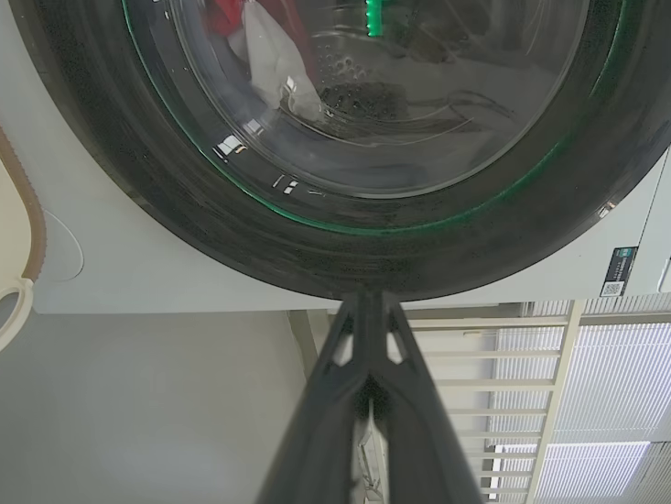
What's the range from the camera to the point at (311, 106)? (Unit: cm) Roughly is fine. Just the number. 44
Would the point at (64, 474) be more than 32 centimeters from the camera in this shot? Reply YES or NO. YES
How far away from the viewer does the point at (367, 232) sit? (Unit: cm) Roughly is fine. Just the number. 38
